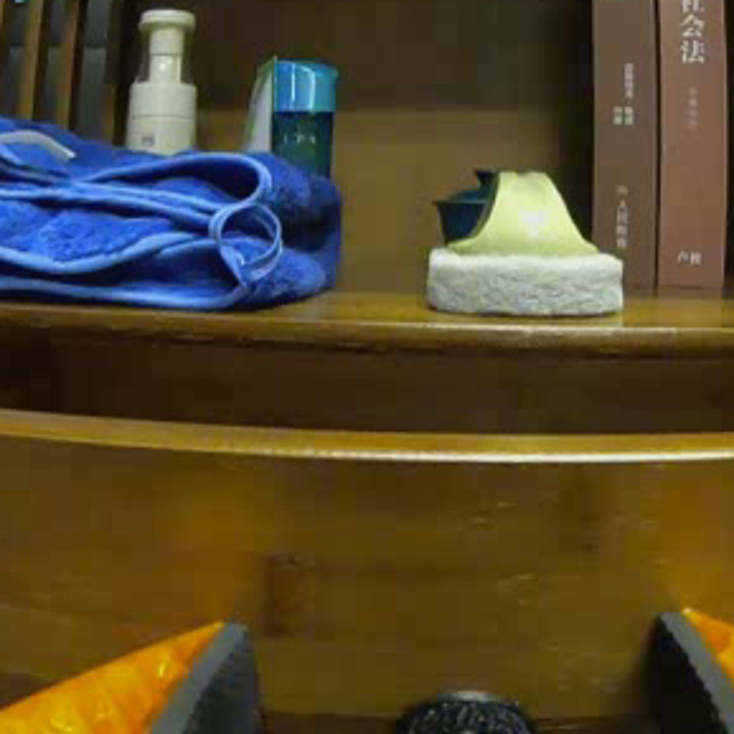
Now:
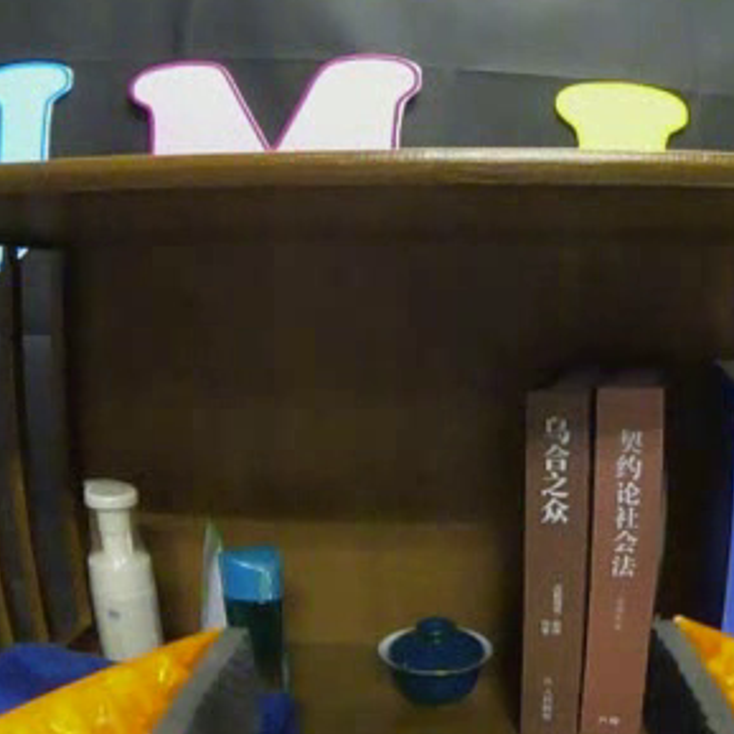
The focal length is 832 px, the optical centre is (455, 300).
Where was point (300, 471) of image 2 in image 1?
[353, 62]
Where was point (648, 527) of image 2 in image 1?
[712, 21]
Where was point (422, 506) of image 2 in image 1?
[475, 97]
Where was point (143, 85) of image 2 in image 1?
out of view
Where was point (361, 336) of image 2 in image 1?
out of view
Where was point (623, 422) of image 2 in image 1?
out of view
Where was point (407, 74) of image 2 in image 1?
out of view
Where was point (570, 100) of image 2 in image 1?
out of view
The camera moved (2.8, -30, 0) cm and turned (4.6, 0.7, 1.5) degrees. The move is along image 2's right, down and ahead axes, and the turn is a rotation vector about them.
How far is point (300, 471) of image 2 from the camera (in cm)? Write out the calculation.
Match in image 1: (353, 62)
Lens distortion: too large to triangulate
Depth ≈ 60.4 cm
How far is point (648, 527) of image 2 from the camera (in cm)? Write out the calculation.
Match in image 1: (712, 21)
Lens distortion: too large to triangulate
Depth ≈ 44.2 cm
